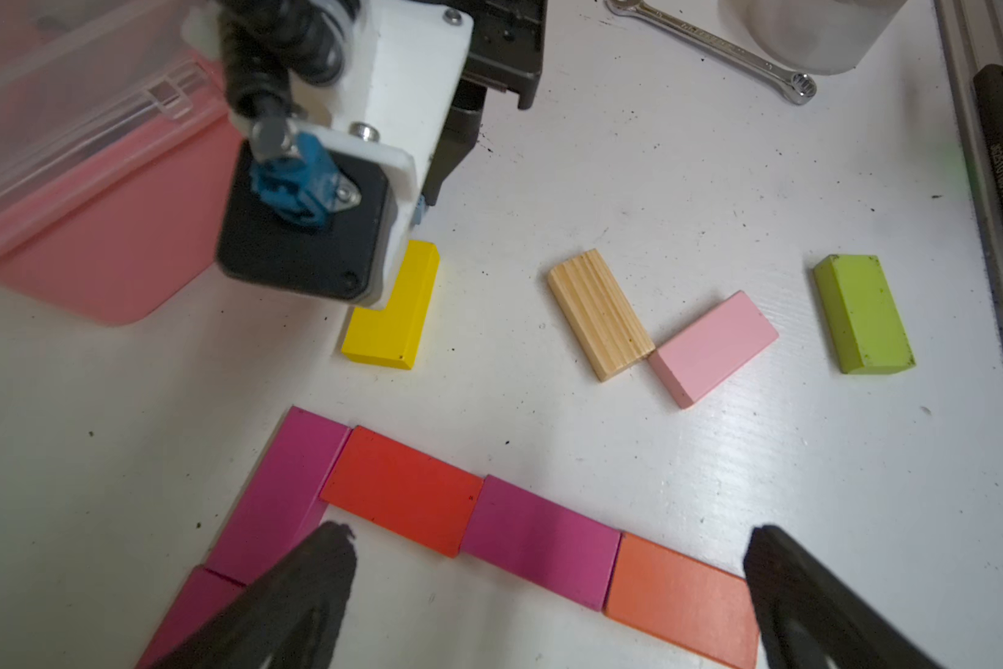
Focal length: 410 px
the pink block at [714, 348] max extent: 0.061 metres
the green block at [863, 312] z distance from camera: 0.212 metres
spatial distance the pink case at [95, 233] to the wooden block at [599, 312]: 0.208 metres
